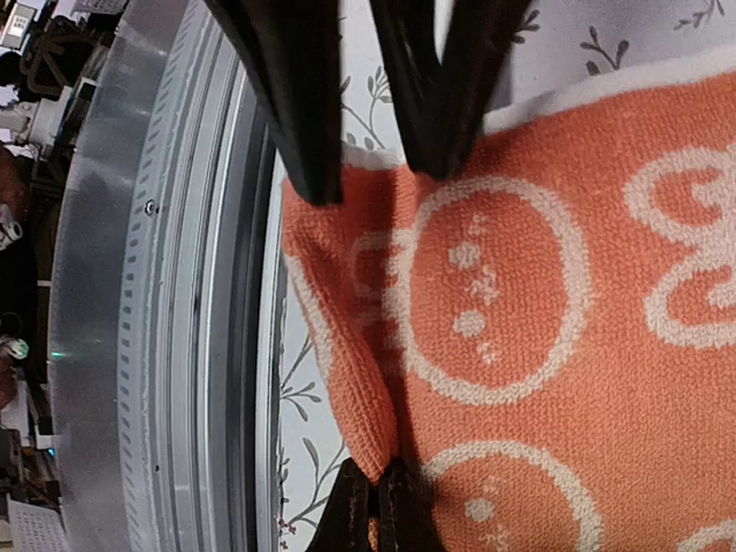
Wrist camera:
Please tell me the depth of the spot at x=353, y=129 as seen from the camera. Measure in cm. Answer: Somewhere near 12.6 centimeters.
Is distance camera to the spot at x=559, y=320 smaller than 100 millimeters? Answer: Yes
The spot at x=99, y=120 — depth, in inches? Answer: About 16.0 inches from the camera.
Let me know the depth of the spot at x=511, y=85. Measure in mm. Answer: The spot at x=511, y=85 sits about 94 millimeters away.
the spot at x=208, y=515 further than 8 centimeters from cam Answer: Yes
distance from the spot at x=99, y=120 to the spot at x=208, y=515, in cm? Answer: It's about 49.5 centimeters.
